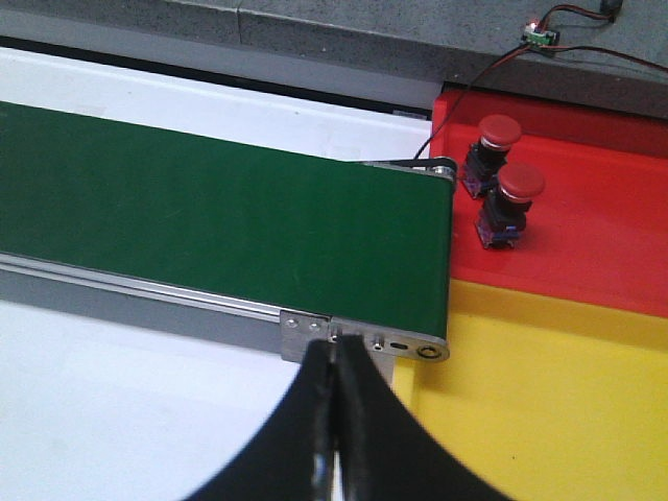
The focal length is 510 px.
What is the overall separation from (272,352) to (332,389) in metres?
0.32

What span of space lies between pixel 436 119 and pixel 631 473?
0.35 meters

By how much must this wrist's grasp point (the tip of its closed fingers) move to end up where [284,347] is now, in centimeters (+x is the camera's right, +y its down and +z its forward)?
(-3.6, 4.7, 25.8)

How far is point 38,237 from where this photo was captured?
1.184ft

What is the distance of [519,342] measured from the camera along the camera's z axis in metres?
0.41

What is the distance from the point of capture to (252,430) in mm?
359

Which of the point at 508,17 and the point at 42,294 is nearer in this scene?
the point at 42,294

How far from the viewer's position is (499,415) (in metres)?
0.37

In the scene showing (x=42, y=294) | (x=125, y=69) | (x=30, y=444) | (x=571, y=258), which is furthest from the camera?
(x=125, y=69)

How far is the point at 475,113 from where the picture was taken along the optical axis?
22.27 inches

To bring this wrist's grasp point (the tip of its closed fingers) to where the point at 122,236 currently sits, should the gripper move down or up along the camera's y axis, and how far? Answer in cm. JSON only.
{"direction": "up", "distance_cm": 3.3}

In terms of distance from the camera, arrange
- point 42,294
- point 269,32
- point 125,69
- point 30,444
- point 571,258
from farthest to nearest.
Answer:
point 125,69 > point 269,32 > point 571,258 > point 42,294 > point 30,444

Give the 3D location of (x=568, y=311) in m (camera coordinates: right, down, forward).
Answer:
(0.187, 0.057, 0.407)

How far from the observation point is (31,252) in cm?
35.3

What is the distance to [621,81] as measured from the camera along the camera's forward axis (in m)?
0.50

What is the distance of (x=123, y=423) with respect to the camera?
35.6 centimetres

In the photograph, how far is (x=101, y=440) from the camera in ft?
1.14

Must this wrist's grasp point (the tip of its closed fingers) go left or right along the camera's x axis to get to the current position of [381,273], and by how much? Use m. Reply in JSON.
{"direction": "right", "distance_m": 0.033}

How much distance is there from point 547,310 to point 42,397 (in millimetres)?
381

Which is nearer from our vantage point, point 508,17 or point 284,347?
point 284,347

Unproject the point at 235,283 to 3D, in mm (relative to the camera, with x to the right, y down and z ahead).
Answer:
(-65, 30, 350)

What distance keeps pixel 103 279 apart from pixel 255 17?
0.31 m

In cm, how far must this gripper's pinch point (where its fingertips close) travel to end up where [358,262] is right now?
25.1

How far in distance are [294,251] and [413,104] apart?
29.1 centimetres

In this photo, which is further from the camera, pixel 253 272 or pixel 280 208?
pixel 280 208

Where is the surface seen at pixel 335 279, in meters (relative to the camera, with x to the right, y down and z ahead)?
(0.004, 0.028, 0.357)

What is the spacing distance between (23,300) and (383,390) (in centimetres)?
40.8
